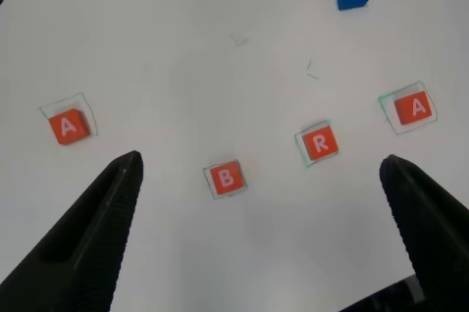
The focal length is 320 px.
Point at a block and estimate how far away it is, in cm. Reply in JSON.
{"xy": [69, 124], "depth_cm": 33.0}
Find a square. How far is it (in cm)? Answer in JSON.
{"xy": [418, 111], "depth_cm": 34.9}
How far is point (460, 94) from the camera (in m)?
0.367
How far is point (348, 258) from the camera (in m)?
0.363
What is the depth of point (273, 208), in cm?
35.7
